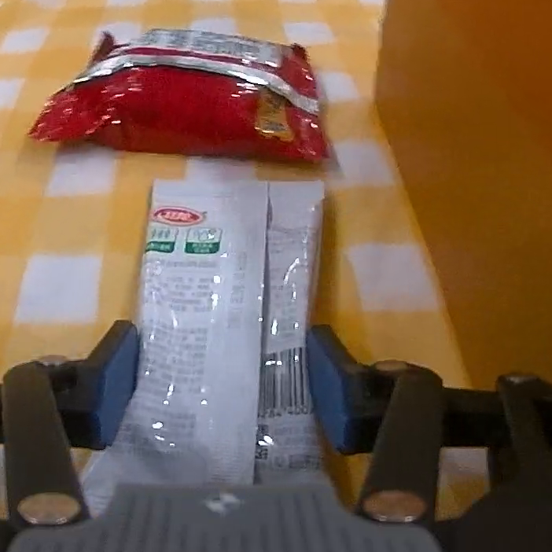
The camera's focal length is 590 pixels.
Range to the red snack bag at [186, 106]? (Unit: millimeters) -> It's 231 millimeters away.
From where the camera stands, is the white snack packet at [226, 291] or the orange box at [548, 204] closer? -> The orange box is nearer.
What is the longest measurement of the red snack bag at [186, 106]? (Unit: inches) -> Estimated 4.2 inches.
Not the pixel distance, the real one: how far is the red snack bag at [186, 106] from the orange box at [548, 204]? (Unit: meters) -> They're about 0.144 meters apart.
